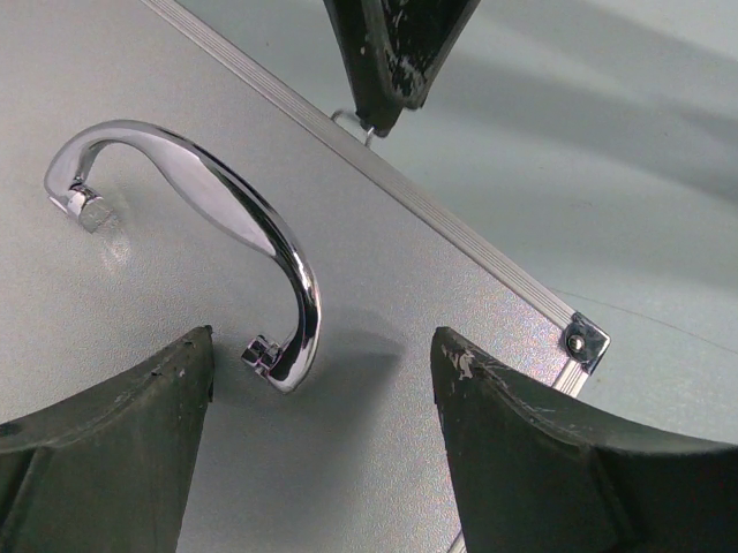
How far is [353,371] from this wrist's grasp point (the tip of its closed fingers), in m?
0.018

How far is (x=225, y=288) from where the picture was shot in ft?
0.513

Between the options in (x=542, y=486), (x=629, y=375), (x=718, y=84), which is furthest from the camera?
(x=718, y=84)

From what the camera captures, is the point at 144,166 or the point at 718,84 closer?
the point at 144,166

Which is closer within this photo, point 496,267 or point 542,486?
point 542,486

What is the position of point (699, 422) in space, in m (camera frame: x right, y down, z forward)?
(0.221, 0.098, 0.352)

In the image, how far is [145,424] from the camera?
0.297 feet

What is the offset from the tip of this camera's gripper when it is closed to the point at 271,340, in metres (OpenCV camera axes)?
(-0.016, 0.001, 0.005)

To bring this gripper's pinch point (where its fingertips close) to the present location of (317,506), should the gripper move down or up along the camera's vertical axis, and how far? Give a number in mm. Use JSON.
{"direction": "down", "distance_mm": 49}

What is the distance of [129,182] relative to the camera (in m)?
0.159

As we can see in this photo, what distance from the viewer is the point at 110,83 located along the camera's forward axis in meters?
0.166

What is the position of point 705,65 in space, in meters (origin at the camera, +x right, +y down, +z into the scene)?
(0.276, -0.175, 0.433)

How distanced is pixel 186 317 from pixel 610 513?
0.126 meters

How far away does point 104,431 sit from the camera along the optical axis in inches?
2.90

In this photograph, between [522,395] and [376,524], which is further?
[376,524]

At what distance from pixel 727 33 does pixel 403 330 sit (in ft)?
1.508

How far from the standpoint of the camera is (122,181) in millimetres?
158

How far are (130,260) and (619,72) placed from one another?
41.1 cm

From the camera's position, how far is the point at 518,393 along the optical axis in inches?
3.79

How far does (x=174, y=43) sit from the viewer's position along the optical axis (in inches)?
6.86

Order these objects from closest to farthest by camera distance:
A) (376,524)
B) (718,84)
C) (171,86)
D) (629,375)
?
(376,524), (171,86), (629,375), (718,84)

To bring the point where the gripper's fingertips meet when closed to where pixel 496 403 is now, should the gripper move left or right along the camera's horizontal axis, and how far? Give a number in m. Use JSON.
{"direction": "right", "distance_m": 0.038}

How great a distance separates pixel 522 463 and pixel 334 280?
0.099 metres

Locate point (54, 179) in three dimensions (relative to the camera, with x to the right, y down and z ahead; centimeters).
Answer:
(-9.6, -3.0, 14.3)

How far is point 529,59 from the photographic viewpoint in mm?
399

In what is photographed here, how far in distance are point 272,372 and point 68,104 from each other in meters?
0.117

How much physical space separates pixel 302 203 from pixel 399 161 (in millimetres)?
192
